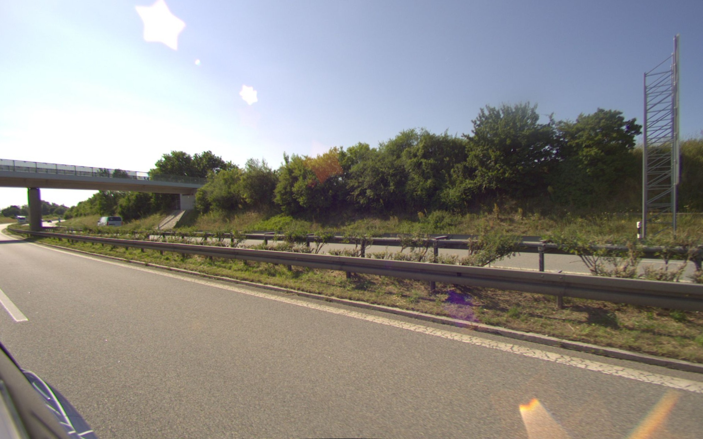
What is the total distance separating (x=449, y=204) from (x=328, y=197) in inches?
461

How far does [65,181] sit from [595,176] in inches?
2008

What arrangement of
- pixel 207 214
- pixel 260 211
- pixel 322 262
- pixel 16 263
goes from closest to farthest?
pixel 322 262 → pixel 16 263 → pixel 260 211 → pixel 207 214

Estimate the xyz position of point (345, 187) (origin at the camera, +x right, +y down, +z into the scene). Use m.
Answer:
(-0.05, -2.69, 33.06)

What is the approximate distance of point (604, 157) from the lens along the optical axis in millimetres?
19608

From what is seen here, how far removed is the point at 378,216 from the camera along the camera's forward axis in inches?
1168

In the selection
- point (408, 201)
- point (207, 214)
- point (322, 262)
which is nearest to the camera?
point (322, 262)

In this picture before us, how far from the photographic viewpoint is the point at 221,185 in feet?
163

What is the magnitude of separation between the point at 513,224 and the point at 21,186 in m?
48.0

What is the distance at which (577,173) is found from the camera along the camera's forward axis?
20479 mm

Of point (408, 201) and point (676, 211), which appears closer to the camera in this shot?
point (676, 211)

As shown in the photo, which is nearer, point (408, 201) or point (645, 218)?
point (645, 218)

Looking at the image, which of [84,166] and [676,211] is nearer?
[676,211]

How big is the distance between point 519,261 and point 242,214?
39.4 m

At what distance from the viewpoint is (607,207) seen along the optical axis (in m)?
19.5

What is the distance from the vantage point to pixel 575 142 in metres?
20.6

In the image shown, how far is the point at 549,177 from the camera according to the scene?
23790 millimetres

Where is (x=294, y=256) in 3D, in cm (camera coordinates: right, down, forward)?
(-116, 84, 825)

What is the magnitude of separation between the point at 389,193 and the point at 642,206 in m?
15.8

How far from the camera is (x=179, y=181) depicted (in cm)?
5750

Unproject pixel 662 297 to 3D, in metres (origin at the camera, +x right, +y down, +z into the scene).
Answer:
(3.58, 0.87, 4.13)

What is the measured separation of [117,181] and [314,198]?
30004 mm

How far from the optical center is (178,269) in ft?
36.9
